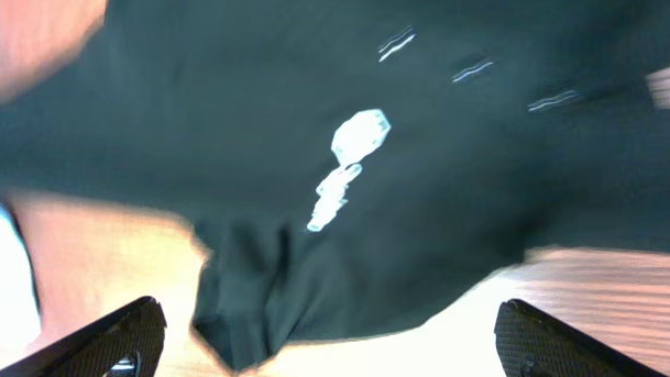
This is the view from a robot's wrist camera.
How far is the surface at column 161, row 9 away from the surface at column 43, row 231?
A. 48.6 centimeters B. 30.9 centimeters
B.
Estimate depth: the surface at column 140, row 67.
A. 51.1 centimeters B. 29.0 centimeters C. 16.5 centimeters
B.
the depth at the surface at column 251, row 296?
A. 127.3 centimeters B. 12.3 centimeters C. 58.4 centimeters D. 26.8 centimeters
D.
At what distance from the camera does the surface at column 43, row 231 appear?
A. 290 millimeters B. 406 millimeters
B.
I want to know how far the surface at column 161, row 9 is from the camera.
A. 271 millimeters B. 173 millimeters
A.
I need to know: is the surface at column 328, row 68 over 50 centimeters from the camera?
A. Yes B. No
B.
